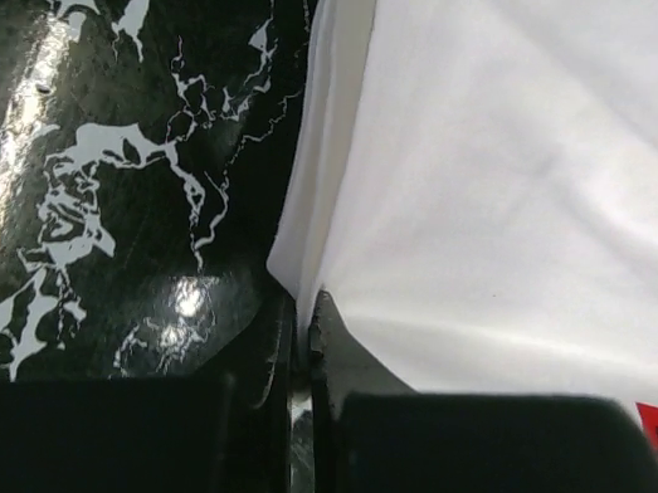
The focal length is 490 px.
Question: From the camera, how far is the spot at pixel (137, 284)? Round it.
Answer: ~16 centimetres

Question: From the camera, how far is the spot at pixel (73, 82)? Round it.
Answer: ~14 centimetres

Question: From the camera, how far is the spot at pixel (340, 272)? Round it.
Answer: ~18 centimetres

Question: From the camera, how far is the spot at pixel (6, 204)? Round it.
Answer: ~14 centimetres

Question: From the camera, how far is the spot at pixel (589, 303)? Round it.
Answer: ~22 centimetres

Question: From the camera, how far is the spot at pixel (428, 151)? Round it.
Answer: ~18 centimetres

